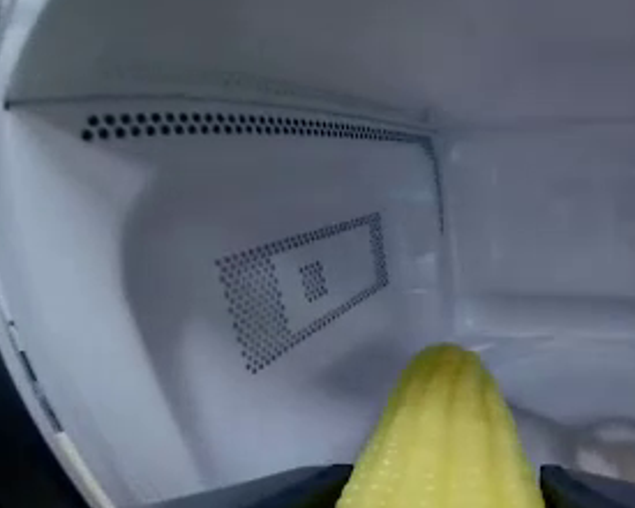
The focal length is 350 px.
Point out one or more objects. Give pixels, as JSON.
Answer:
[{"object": "white microwave", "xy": [629, 238]}]

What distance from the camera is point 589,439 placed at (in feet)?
0.430

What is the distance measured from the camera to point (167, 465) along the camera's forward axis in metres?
0.097

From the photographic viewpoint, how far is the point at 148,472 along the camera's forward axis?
93mm

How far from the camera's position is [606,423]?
135 mm

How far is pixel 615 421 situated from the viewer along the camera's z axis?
0.132 m

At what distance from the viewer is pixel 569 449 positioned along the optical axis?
133mm

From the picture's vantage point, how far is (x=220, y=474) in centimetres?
11.4
